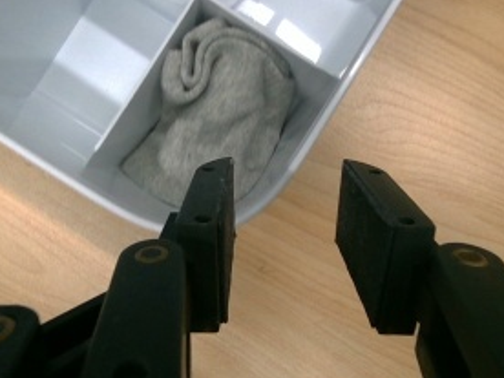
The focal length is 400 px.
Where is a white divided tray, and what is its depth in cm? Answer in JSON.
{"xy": [31, 41], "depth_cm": 17.8}
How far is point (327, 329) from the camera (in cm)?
19.9
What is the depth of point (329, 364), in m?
0.199
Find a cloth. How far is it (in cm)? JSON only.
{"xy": [227, 81], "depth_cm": 15.7}
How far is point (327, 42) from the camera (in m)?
0.205
